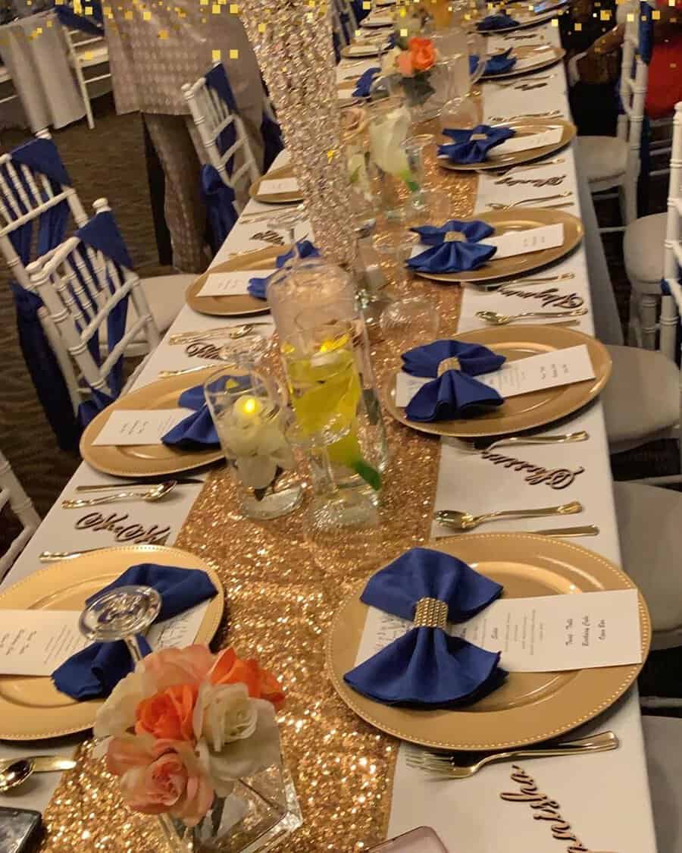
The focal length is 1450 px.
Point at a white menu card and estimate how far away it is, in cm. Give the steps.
Pixel: (537, 630)
Edges: (363, 635), (639, 630)
Span in pixels = sqrt((639 - 363)^2 + (635 - 630)^2) = 276 px
Actual span: about 28.5 cm
Distance from the camera = focal length * actual span / span in pixels = 1450 * 28.5 / 276 = 149.7 cm
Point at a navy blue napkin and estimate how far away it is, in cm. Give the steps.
Pixel: (115, 655)
Edges: (67, 694), (190, 570)
Span in pixels = sqrt((190 - 67)^2 + (694 - 570)^2) = 175 px
Actual span: about 19.1 cm
Distance from the camera = focal length * actual span / span in pixels = 1450 * 19.1 / 175 = 158.3 cm
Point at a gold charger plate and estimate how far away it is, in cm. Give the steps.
Pixel: (520, 691)
Edges: (352, 710), (641, 597)
Span in pixels = sqrt((641 - 352)^2 + (710 - 597)^2) = 310 px
Actual span: about 30.9 cm
Distance from the camera = focal length * actual span / span in pixels = 1450 * 30.9 / 310 = 144.5 cm
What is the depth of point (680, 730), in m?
1.737
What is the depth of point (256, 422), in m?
1.787
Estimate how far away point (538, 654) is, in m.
1.474
